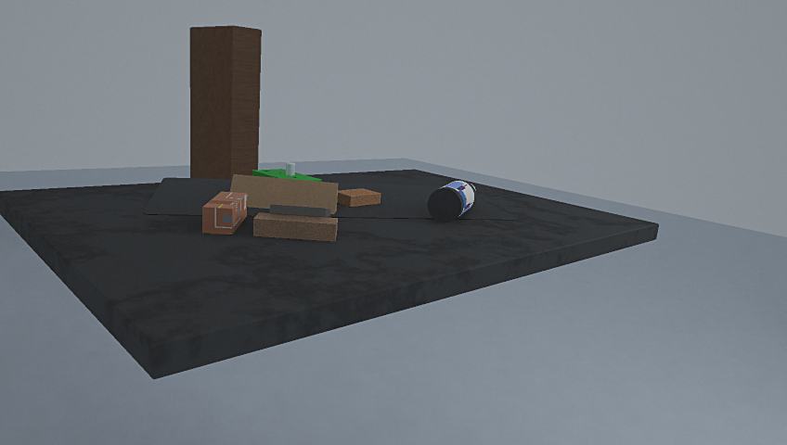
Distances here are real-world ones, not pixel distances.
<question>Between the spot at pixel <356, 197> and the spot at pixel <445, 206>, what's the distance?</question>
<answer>5.8 in</answer>
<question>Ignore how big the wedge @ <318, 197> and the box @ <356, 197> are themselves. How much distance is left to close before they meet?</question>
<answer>1.3 in</answer>
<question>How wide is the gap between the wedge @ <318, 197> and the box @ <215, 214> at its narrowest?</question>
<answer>2.4 in</answer>
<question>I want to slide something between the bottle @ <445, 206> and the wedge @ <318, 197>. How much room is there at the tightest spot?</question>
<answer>5.3 in</answer>
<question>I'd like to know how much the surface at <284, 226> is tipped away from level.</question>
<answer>90°</answer>
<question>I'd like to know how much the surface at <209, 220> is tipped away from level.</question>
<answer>90°</answer>
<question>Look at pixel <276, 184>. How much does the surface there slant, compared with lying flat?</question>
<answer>56°</answer>
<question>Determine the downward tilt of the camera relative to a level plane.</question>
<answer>13°</answer>
